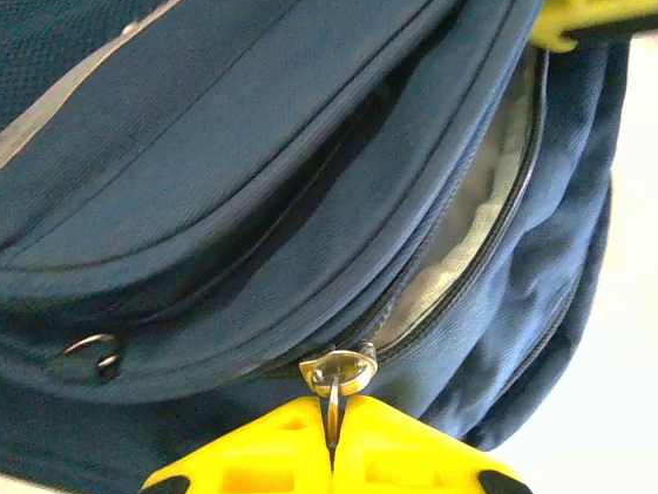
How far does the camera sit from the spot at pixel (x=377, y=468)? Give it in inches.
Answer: 2.8 inches.
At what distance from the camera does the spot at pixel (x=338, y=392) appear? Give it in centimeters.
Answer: 8.7 centimeters.
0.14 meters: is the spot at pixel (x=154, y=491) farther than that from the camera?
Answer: No.
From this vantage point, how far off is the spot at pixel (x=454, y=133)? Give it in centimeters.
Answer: 8.8 centimeters.
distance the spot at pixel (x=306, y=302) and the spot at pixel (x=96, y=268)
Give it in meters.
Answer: 0.040 meters.
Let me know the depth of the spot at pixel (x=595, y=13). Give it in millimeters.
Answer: 108 millimeters.
